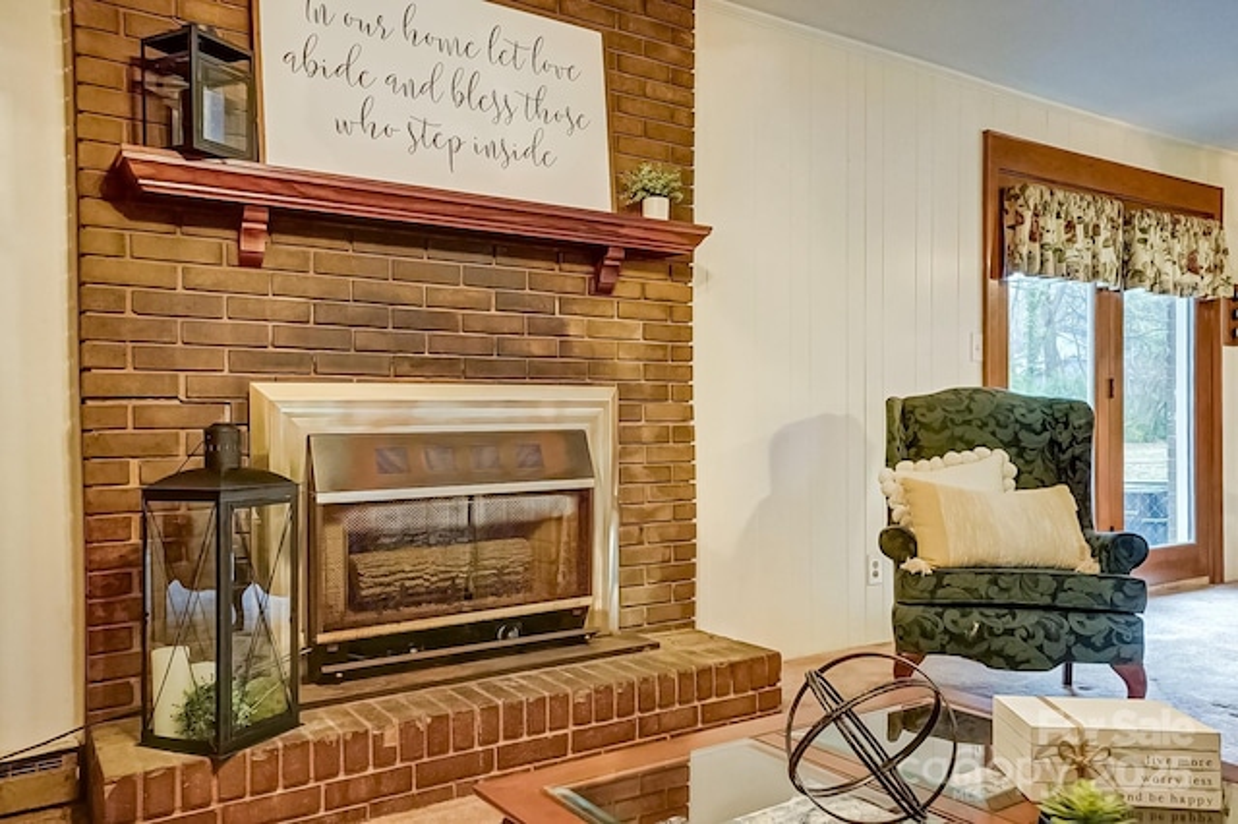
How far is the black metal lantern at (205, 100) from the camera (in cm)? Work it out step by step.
Opposite edges: (198, 24), (198, 156)
Actual span ≈ 31.1 cm
Span in the image = 156 - 24 = 132 px
Focal length ≈ 970 px
Depth = focal length * actual span / span in the image = 970 * 31.1 / 132 = 228.5 cm
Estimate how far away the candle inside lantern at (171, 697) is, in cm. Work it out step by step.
Opposite edges: (171, 645), (171, 738)
Actual span ≈ 19.6 cm
Span in the image = 738 - 645 = 93 px
Depth = focal length * actual span / span in the image = 970 * 19.6 / 93 = 204.4 cm
